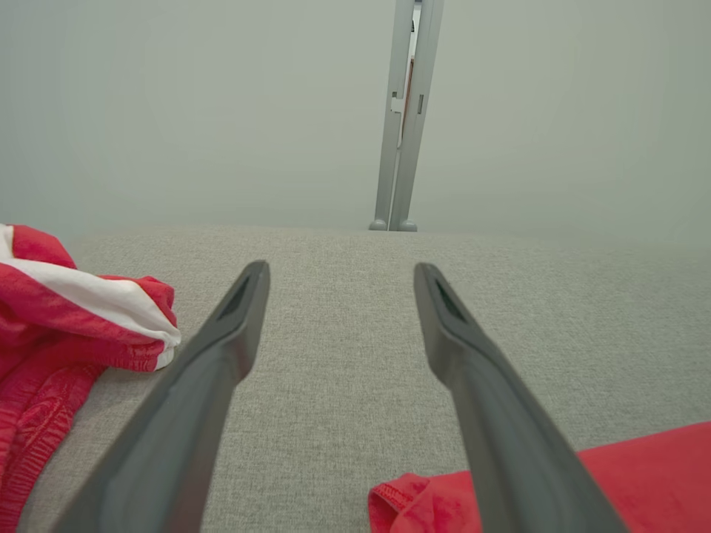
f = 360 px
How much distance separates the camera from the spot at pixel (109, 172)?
Roughly 69.7 centimetres

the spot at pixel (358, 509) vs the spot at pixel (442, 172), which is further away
The spot at pixel (442, 172)

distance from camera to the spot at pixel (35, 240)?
Roughly 19.5 centimetres

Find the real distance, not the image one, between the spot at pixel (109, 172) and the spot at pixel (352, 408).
Roughly 74.0 centimetres

